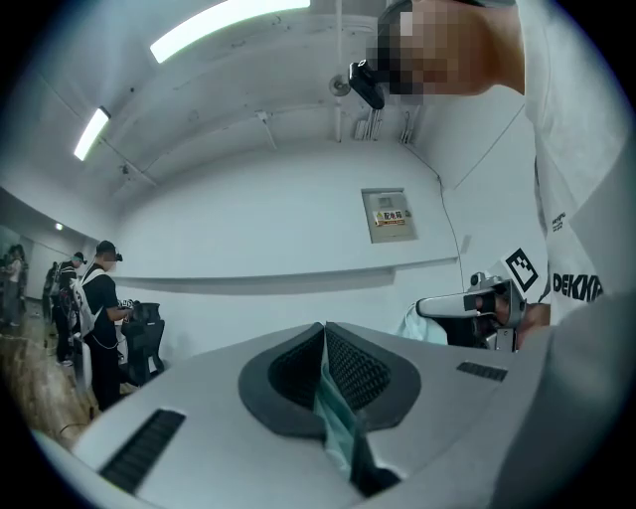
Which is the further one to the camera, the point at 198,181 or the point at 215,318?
the point at 198,181

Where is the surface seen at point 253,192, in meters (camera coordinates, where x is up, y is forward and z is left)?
(0.640, 1.458, 0.697)

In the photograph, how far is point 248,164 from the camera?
5.230 ft

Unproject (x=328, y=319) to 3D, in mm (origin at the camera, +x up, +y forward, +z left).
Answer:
(-573, 1211, -75)

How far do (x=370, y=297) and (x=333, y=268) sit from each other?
0.428m

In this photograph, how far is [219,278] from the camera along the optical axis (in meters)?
1.261

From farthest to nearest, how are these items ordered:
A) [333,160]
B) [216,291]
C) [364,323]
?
1. [333,160]
2. [216,291]
3. [364,323]

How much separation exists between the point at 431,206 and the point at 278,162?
1.757 m

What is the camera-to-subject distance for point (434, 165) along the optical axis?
4.541 ft

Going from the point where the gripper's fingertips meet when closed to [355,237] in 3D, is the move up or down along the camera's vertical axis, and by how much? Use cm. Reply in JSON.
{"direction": "up", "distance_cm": 18.4}

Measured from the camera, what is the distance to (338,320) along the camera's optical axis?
1203 mm

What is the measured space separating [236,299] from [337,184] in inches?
59.51

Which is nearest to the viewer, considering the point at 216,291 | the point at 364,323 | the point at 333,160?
the point at 364,323

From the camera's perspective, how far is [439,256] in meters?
1.167

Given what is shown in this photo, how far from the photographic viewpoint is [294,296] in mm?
1284

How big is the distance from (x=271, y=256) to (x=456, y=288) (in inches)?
69.00

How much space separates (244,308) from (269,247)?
2.080 feet

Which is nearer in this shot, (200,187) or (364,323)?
(364,323)

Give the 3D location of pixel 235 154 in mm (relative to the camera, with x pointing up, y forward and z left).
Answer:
(1338, 1675, 1153)

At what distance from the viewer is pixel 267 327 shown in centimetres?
121.6

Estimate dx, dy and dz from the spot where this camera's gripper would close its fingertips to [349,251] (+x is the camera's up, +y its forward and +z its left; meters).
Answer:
(0.065, 1.111, -0.237)

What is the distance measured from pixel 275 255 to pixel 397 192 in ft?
4.545

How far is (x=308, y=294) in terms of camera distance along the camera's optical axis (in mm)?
1281

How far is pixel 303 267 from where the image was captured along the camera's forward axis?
3.928 feet

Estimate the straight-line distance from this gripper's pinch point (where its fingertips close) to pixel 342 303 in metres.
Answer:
1.212

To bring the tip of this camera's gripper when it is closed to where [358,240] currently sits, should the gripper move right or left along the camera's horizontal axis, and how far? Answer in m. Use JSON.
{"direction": "right", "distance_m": 0.320}
